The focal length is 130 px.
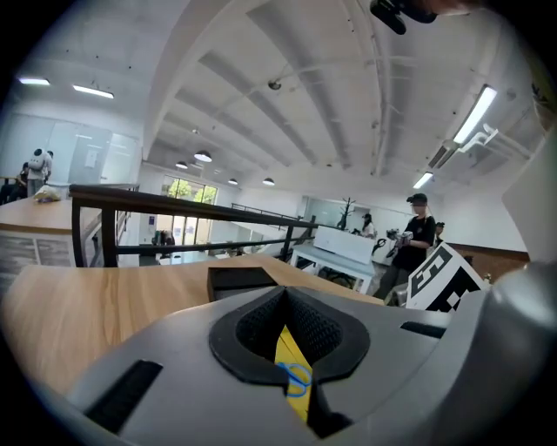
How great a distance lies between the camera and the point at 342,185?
197.23 inches

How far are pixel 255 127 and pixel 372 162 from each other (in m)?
3.980

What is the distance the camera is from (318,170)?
549.4cm

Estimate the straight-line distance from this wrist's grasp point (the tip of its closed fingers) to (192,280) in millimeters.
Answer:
452

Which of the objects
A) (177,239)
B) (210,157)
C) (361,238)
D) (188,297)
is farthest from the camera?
(177,239)

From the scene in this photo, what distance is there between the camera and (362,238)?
115.5cm

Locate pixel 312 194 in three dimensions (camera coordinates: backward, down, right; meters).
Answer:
(-5.645, -1.219, 1.347)

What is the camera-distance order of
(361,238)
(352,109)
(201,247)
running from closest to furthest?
(201,247) < (361,238) < (352,109)

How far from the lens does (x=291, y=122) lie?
322.5 centimetres

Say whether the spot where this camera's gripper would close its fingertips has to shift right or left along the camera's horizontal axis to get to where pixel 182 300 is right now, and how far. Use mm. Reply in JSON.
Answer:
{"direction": "left", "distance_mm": 285}

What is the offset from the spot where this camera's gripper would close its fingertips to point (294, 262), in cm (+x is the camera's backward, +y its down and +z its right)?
(-118.5, 35.6, 12.5)

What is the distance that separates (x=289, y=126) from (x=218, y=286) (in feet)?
14.476

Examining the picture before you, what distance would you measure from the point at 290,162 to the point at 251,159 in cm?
183.8

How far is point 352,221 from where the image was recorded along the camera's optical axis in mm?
5264

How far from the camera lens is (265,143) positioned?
4.678 metres

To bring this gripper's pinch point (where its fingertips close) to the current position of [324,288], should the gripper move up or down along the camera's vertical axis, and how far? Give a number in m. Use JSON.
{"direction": "down", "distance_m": 0.260}

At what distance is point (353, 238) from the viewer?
121.3cm

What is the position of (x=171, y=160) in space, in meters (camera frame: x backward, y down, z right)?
(-4.729, -2.872, -5.139)

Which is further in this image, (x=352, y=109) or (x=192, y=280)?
(x=352, y=109)

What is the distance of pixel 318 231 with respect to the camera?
1480mm

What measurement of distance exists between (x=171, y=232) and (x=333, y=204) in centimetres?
820.4

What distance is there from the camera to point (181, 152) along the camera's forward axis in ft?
16.221

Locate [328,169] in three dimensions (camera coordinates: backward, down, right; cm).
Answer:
(-527.1, -228.3, 202.9)

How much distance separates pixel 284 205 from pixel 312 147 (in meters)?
2.897

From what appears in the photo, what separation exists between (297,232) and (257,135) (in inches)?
146.08

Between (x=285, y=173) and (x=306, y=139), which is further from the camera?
(x=285, y=173)

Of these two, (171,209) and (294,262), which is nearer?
(171,209)
